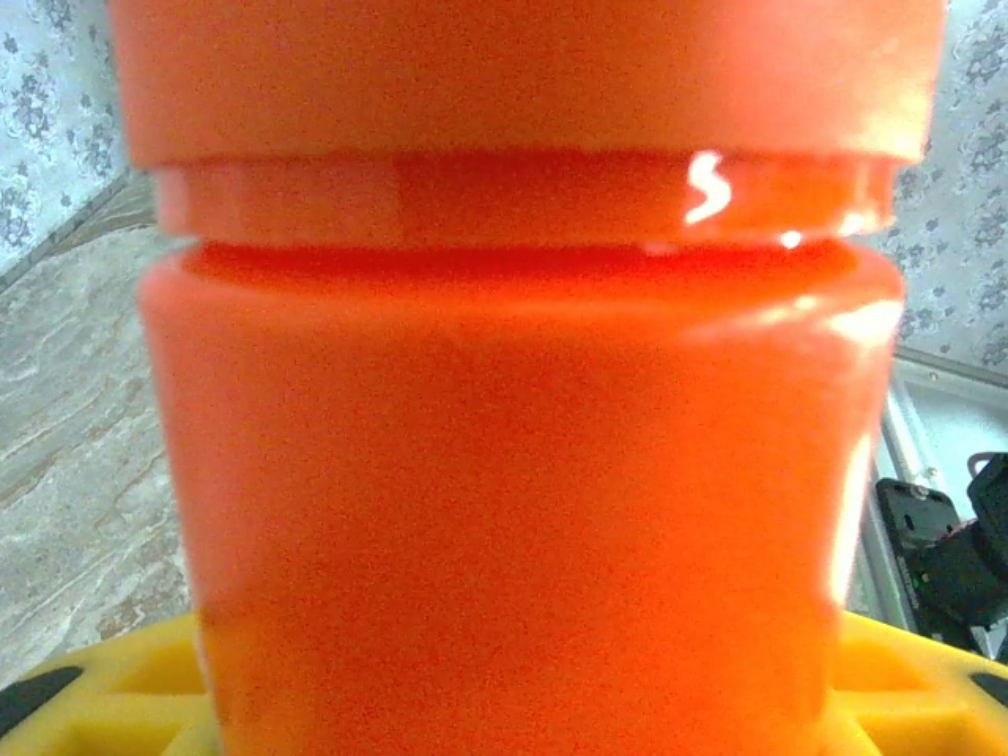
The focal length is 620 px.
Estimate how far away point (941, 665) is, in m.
0.064
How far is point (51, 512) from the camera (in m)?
0.373
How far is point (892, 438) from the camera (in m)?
0.602
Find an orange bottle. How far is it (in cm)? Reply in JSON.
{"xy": [520, 337], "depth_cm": 4.3}
